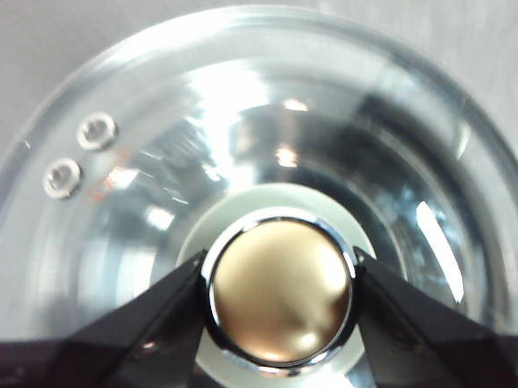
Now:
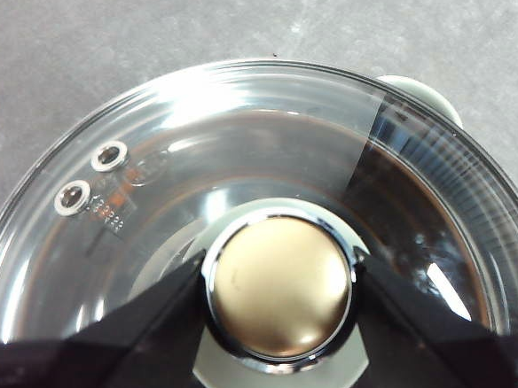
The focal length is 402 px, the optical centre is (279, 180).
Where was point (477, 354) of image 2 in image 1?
on the gripper
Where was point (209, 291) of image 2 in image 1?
moved
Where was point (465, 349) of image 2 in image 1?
on the gripper
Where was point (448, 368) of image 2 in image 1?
on the gripper
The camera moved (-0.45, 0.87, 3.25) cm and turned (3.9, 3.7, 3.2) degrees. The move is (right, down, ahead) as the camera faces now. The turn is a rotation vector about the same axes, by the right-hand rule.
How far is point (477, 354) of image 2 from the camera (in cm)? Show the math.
Same point in image 1: it moves with the camera, so can't triangulate
Depth by eye ≈ 6.6 cm
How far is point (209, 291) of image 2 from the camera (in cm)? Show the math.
Same point in image 1: it moved, so can't triangulate
Depth by eye ≈ 10.9 cm
